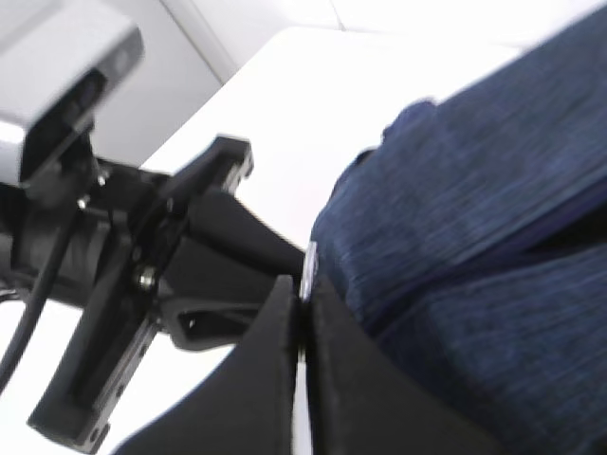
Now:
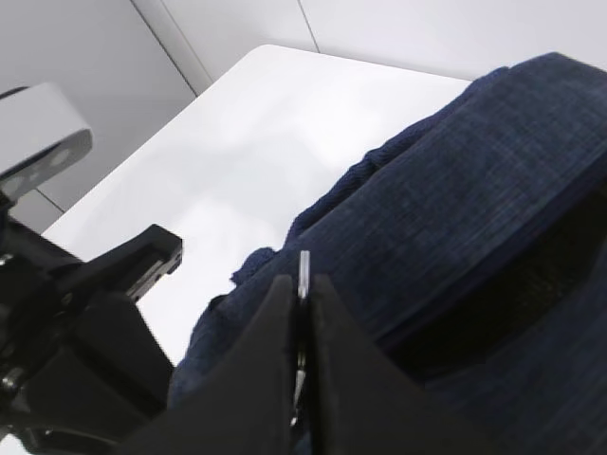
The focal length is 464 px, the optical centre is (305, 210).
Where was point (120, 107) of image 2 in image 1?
[152, 102]
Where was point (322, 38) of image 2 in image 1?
[348, 13]
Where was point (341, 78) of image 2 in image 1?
[370, 53]
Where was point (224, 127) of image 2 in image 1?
[252, 113]
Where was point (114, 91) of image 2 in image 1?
[144, 86]
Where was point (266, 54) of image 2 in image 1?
[292, 36]
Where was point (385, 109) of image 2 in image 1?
[417, 81]
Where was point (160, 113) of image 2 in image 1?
[191, 106]
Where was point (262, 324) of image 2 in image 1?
on the gripper
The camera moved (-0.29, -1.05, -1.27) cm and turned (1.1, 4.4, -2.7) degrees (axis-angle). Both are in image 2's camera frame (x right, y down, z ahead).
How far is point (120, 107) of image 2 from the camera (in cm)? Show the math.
Match in image 1: (152, 102)
Lens distortion: small
With the camera's turn undone = (152, 102) rotated by (-1.1, -4.4, 2.7) degrees = (117, 100)
Disparity in y = 100 - 107 = -7 px, too small to triangulate
Depth ≈ 95.8 cm
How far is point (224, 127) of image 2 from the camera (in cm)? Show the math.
Match in image 1: (252, 113)
Lens distortion: small
With the camera's turn undone = (252, 113) rotated by (-1.1, -4.4, 2.7) degrees = (220, 118)
Disparity in y = 118 - 127 = -9 px, too small to triangulate
Depth ≈ 64.8 cm
